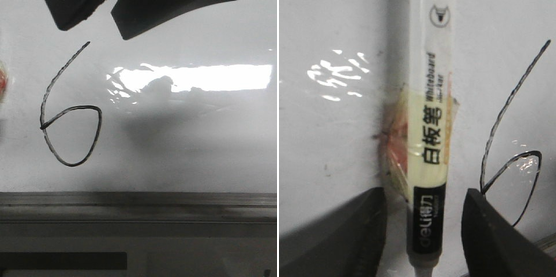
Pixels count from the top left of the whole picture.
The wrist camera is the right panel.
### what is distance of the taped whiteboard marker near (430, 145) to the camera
101 millimeters

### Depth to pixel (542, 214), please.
208 millimeters

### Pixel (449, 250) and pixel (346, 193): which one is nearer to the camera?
pixel (346, 193)

